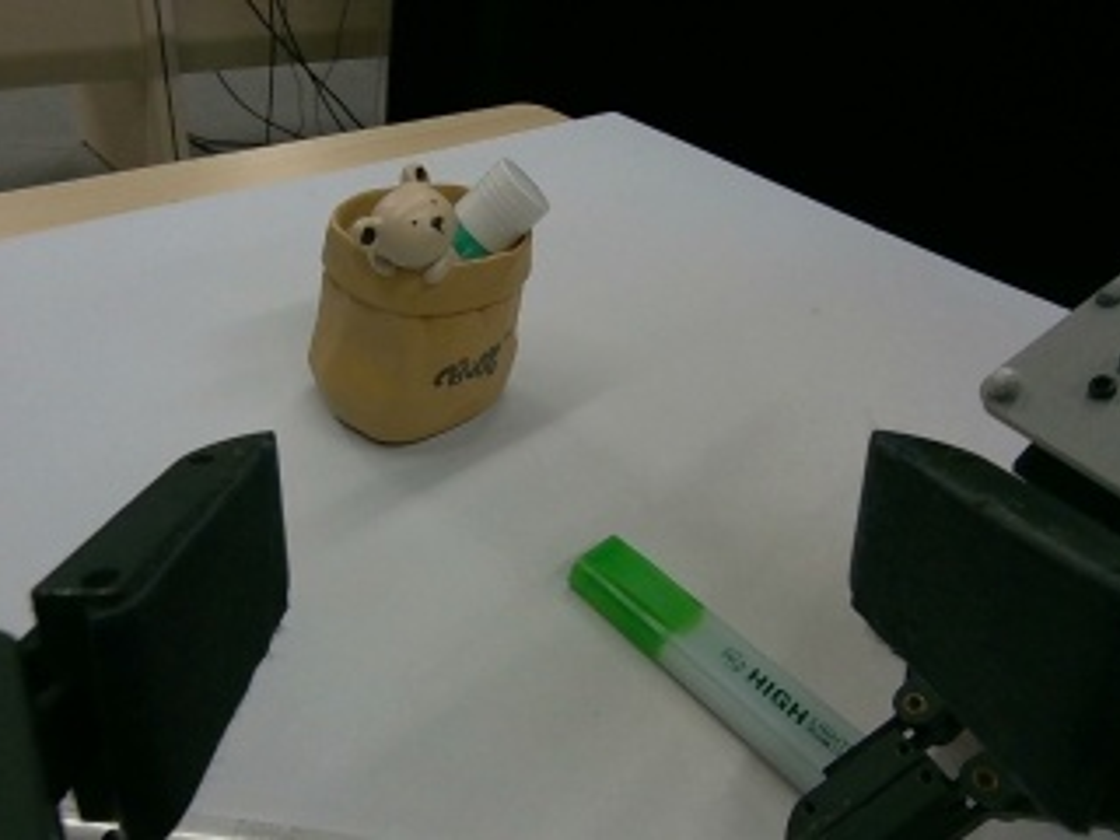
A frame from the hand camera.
### What's the green cap's width? Measure in millimeters.
23

